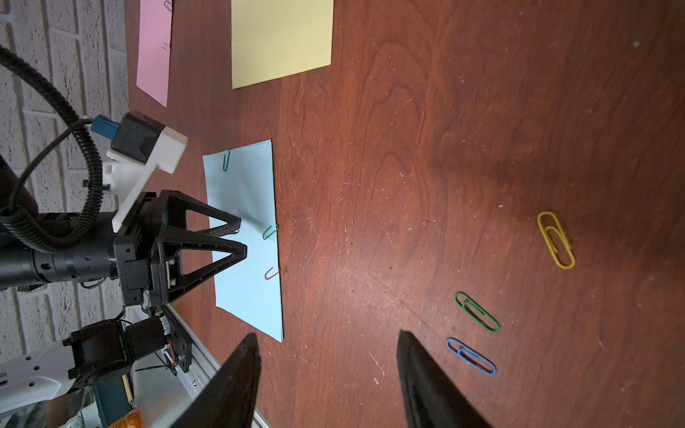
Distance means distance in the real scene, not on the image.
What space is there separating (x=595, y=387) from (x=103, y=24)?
90.0 centimetres

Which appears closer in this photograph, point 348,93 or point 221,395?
point 221,395

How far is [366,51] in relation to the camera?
0.18 meters

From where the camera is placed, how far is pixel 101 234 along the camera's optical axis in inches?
8.73

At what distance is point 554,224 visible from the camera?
12.5cm

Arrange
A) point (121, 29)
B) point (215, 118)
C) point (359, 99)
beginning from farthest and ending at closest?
point (121, 29) → point (215, 118) → point (359, 99)

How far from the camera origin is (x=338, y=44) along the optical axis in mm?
192

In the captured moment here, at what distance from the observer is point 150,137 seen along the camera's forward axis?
0.20 meters

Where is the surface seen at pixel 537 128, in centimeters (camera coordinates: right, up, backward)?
(10.8, 4.0, -12.5)

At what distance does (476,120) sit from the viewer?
141mm

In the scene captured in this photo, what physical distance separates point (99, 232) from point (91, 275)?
37 mm

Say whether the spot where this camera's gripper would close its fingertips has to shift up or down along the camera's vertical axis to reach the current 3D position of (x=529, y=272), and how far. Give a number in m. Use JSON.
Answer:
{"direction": "up", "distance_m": 0.018}

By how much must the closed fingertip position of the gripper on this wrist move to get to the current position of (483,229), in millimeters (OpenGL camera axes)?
(92, 40, -49)

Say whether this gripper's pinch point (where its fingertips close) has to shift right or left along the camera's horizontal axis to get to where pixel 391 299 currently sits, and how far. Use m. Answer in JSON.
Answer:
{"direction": "right", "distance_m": 0.047}

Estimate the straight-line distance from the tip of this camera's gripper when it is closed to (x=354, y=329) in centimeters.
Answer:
12.5

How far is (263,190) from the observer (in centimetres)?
26.8

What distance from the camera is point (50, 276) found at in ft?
0.69

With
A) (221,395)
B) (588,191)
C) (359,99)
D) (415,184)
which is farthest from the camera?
(359,99)

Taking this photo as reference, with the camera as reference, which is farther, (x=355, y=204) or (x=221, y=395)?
(x=355, y=204)

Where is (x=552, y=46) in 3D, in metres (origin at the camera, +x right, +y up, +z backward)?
(0.110, 0.075, -0.118)

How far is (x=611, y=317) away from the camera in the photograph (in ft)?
0.38

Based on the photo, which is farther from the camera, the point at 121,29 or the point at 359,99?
the point at 121,29

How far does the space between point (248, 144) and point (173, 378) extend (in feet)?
1.69

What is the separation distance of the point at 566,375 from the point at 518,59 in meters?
0.16

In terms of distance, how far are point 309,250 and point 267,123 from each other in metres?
0.13

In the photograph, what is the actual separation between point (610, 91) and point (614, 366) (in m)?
0.12

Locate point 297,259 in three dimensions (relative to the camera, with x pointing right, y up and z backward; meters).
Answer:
(-0.034, -0.047, -0.245)
